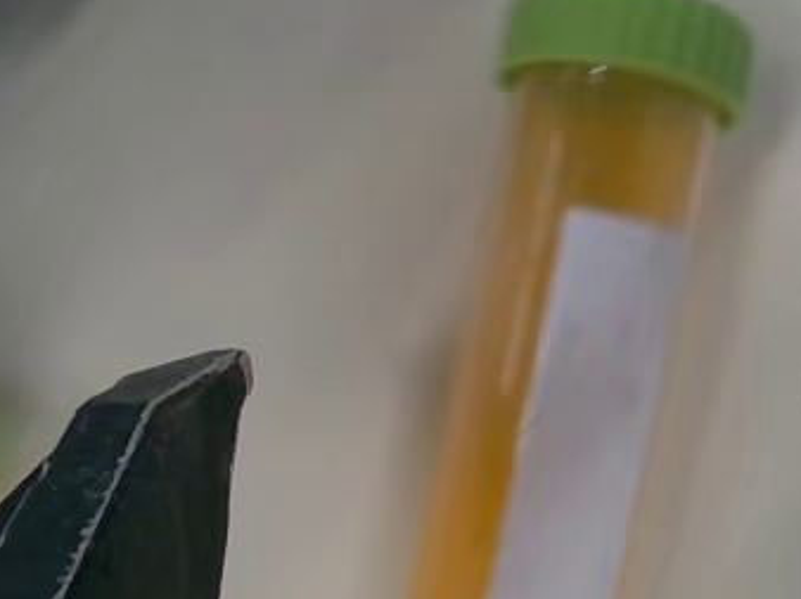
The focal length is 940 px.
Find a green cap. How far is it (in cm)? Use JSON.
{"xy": [631, 39], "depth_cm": 12.6}
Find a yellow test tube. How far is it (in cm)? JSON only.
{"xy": [550, 424], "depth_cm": 12.8}
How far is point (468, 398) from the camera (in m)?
0.135
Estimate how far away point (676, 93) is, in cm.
13.0
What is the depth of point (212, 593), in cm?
8.6
